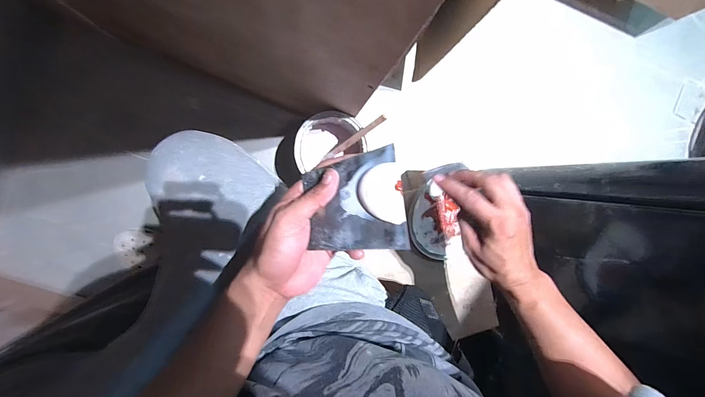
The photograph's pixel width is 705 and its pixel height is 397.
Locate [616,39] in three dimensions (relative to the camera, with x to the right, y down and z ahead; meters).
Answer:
(0.846, -0.508, 0.975)

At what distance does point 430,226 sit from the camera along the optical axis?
1.850 feet

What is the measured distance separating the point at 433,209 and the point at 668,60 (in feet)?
3.73

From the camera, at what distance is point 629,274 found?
0.57 meters

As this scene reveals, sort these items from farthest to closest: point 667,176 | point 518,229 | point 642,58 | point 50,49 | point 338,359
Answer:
point 642,58
point 50,49
point 667,176
point 518,229
point 338,359

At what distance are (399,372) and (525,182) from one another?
534 millimetres

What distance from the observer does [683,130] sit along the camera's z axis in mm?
1043

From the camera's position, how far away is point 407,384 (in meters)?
0.26

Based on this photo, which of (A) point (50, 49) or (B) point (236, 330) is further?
(A) point (50, 49)

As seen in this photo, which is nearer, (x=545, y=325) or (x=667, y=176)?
(x=545, y=325)

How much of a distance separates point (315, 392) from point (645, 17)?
1414 millimetres

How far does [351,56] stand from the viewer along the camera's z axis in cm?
39.2

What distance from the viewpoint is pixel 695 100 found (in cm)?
105.5

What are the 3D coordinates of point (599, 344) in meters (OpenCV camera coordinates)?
(0.266, 0.157, 0.328)

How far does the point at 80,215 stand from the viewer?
791 mm

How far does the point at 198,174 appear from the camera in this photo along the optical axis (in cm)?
37.1

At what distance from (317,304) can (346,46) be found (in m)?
0.32

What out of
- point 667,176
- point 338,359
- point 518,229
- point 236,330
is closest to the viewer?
point 236,330

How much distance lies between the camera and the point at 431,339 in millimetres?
408

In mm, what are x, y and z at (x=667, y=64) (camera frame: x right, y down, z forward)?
(1069, -452, 1031)

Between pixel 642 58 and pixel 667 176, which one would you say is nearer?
pixel 667 176

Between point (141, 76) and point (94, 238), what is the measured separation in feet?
1.56

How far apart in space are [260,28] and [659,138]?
1.38 meters
